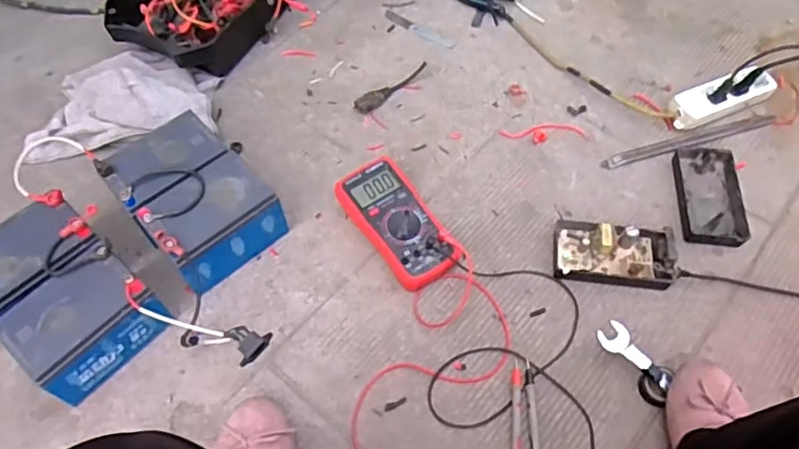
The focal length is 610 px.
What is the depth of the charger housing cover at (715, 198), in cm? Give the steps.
Opposite edges: (703, 147), (718, 245)
Actual size across the line of sight ~ 14.0 cm
Size in pixels = sqrt((718 - 703)**2 + (245 - 147)**2) = 99 px
Depth = focal length * actual size / size in pixels = 610 * 14.0 / 99 = 86.3 cm
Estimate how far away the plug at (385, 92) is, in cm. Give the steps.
Opposite edges: (354, 109), (427, 63)
Actual size across the line of sight ~ 13.9 cm
Size in pixels = sqrt((427 - 354)**2 + (109 - 63)**2) = 86 px
Depth = focal length * actual size / size in pixels = 610 * 13.9 / 86 = 98.6 cm
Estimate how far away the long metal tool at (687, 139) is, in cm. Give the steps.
Opposite edges: (600, 165), (774, 115)
Actual size across the line of sight ~ 27.5 cm
Size in pixels = sqrt((774 - 600)**2 + (165 - 115)**2) = 181 px
Depth = focal length * actual size / size in pixels = 610 * 27.5 / 181 = 92.7 cm
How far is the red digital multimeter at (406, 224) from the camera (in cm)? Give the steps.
Opposite edges: (356, 168), (441, 277)
Actual size across the line of sight ~ 18.8 cm
Size in pixels = sqrt((441 - 356)**2 + (277 - 168)**2) = 138 px
Depth = focal length * actual size / size in pixels = 610 * 18.8 / 138 = 83.1 cm
